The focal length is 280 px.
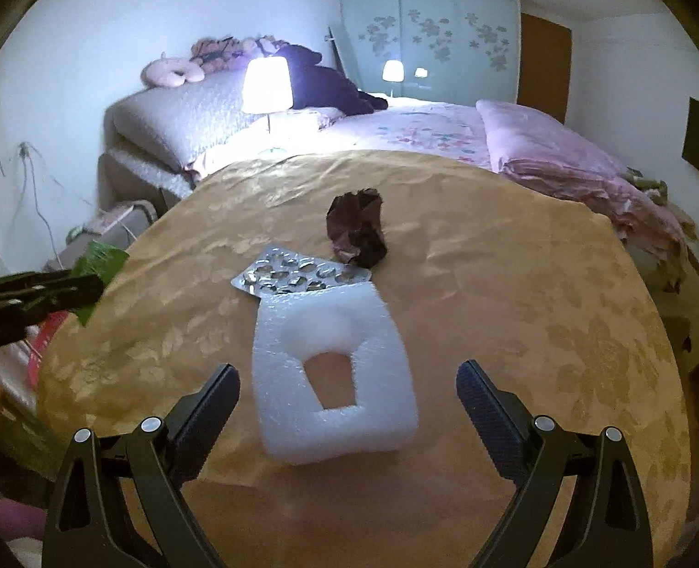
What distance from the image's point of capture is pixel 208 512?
0.092 meters

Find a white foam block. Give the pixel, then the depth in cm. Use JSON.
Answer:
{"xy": [332, 364], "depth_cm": 15.6}

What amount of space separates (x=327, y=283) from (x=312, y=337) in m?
0.094

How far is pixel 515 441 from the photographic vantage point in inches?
2.39

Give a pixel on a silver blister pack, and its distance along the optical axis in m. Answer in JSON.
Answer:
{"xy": [300, 275], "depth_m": 0.209}

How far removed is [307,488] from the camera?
0.107 meters

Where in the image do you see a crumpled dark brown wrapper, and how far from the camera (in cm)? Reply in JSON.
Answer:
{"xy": [357, 227], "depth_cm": 22.1}

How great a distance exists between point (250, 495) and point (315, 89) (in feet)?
5.561

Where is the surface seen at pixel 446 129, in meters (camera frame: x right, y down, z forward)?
(0.439, -0.704, 1.097)

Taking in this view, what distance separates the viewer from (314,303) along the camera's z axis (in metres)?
0.115

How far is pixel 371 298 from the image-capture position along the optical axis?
0.112 meters

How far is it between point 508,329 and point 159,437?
0.639 feet

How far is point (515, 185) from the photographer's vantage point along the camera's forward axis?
341mm

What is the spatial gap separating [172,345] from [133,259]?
14.7cm

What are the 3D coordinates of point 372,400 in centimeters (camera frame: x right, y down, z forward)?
(0.8, 3.8, 8.8)

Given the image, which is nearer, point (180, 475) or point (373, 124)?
point (180, 475)

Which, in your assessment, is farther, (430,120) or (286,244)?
(430,120)

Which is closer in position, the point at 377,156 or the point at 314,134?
the point at 377,156

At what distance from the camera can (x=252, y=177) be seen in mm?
351

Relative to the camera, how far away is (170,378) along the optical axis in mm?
146
